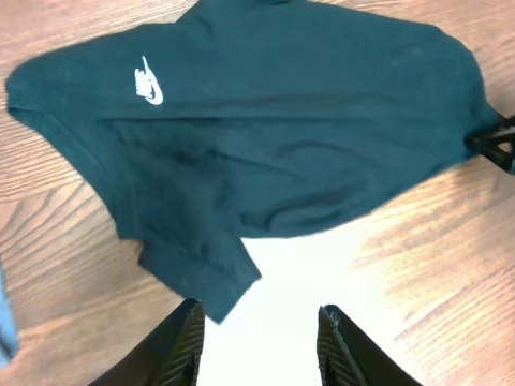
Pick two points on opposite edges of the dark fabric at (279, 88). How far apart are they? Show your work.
Real size ~ 38.8 cm
Opposite edges: (105, 202), (387, 18)
Size in the image = sqrt((387 - 105)**2 + (202 - 18)**2) = 337 px
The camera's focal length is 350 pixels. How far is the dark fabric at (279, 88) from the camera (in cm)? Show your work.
Distance = focal length * real size / size in the image = 350 * 38.8 / 337 = 40.3 cm
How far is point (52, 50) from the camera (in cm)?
34.9
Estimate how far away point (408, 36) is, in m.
0.425
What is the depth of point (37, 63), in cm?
34.3
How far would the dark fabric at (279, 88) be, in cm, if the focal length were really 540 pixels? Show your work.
Distance = focal length * real size / size in the image = 540 * 38.8 / 337 = 62.2 cm
